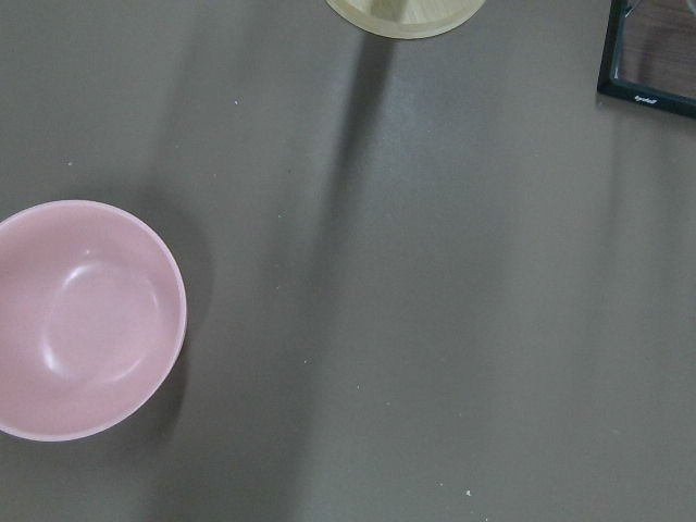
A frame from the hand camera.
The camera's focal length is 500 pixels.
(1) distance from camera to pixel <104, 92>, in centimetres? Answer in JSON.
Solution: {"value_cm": 36.4}
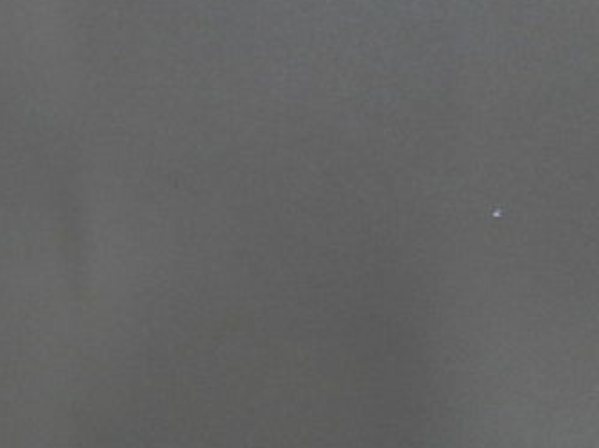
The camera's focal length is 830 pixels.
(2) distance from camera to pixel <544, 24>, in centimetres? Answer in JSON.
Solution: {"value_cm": 27.2}
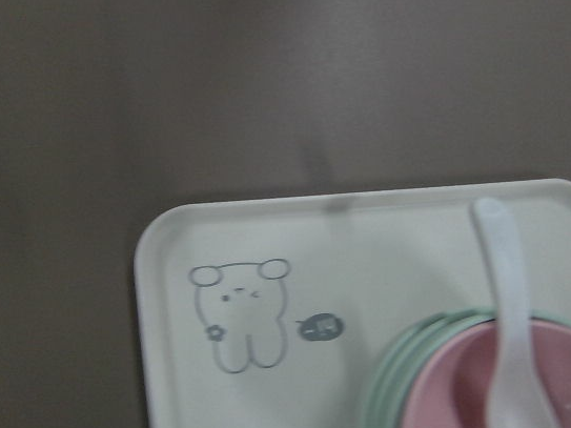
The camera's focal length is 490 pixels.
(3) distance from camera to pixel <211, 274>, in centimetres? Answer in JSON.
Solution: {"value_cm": 29.4}
